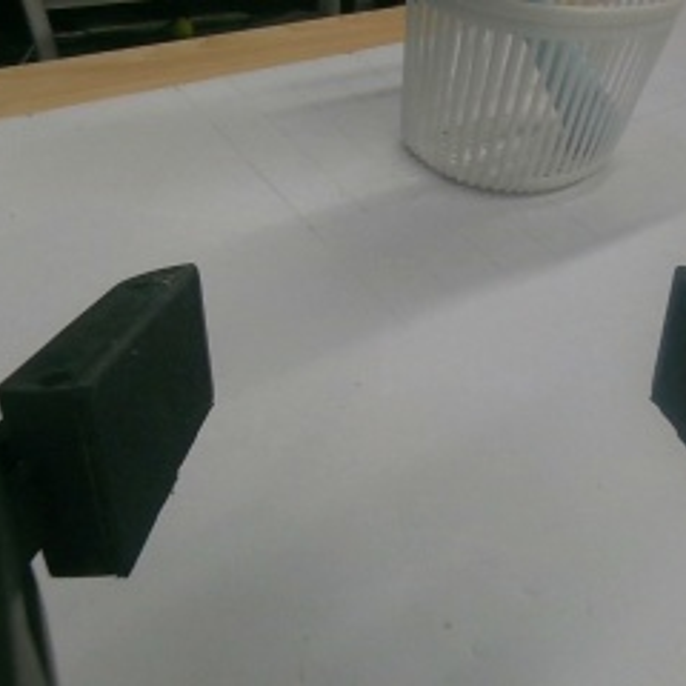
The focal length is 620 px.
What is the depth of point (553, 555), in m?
0.191
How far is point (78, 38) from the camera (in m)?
1.792
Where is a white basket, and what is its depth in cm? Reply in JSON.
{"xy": [527, 72], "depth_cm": 26.8}
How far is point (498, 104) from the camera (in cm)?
28.2
